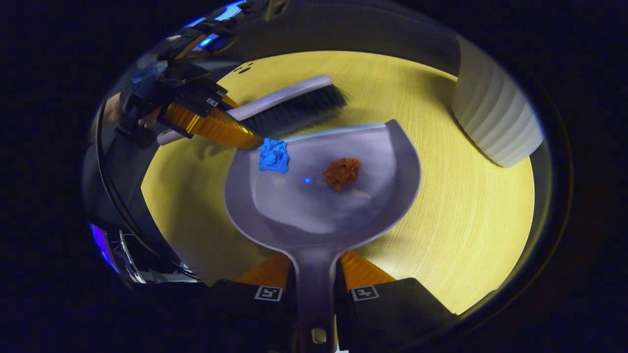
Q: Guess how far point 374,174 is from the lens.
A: Roughly 164 mm from the viewpoint.
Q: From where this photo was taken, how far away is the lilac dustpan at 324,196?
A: Depth: 169 mm.
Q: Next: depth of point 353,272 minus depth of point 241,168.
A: Around -94 mm, I think.
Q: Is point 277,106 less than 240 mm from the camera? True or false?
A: true
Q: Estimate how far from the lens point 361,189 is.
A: Estimated at 163 mm.
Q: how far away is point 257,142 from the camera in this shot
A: 191 mm or so.
